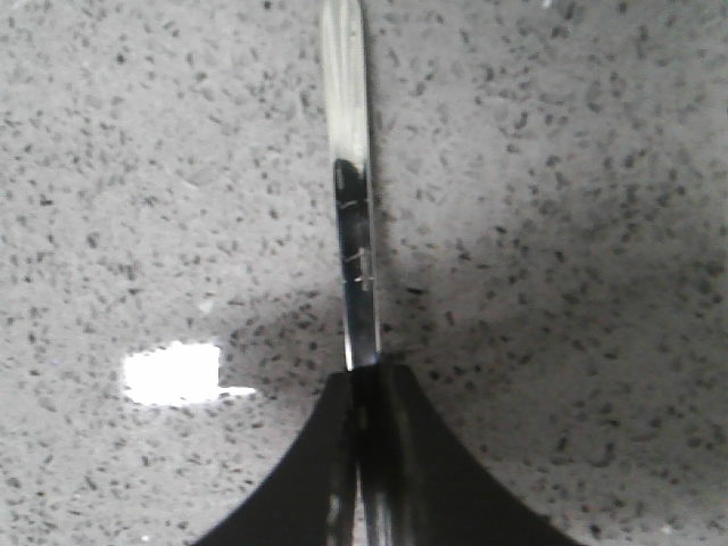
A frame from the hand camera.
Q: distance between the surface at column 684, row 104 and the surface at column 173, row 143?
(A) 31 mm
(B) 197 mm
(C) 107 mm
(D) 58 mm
(C) 107 mm
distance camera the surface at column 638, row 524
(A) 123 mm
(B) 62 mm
(A) 123 mm
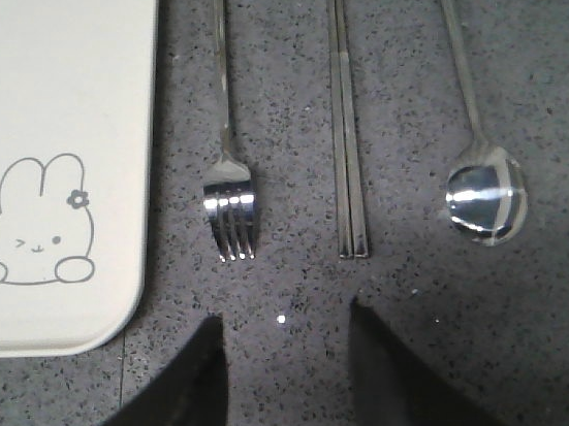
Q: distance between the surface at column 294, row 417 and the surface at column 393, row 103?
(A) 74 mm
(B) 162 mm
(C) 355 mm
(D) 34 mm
(B) 162 mm
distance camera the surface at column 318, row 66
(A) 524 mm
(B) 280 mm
(B) 280 mm
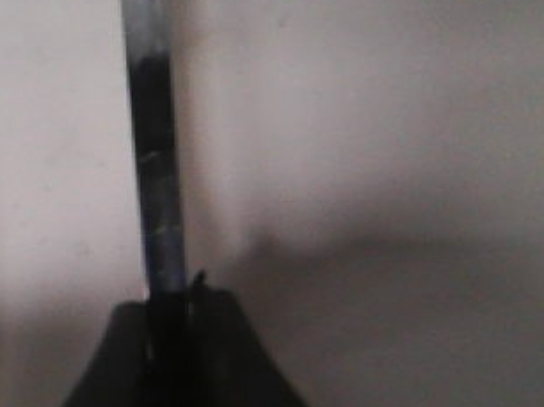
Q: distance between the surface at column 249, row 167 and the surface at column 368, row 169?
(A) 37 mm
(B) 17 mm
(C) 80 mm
(B) 17 mm
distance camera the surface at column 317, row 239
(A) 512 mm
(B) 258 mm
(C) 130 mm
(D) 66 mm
(C) 130 mm
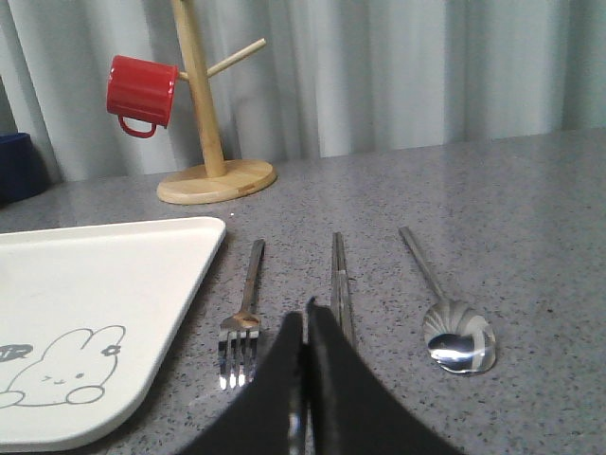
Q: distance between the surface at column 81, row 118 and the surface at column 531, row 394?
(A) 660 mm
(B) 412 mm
(A) 660 mm
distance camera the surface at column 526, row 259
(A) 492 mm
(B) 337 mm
(B) 337 mm
